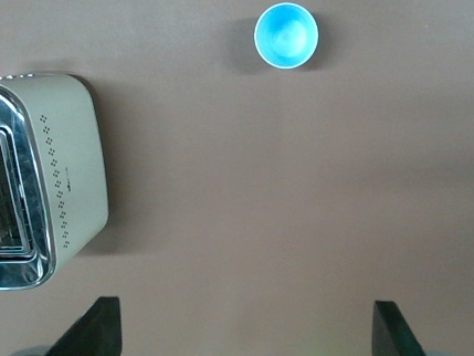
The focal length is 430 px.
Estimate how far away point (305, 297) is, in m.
0.698
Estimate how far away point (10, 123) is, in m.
0.460
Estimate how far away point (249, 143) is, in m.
0.638
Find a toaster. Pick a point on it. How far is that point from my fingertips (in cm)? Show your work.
Where the fingertips would meet: at (247, 323), depth: about 16.4 cm
Toaster: at (21, 132), depth: about 46.2 cm
Ahead = object depth - fingertip depth = 46.2 - 16.4 = 29.8 cm
Right of the fingertips: about -26.4 cm
Down from the fingertips: about -9.4 cm
Distance = sqrt(ahead^2 + right^2 + down^2) = sqrt(29.8^2 + (-26.4)^2 + (-9.4)^2) = 40.9 cm
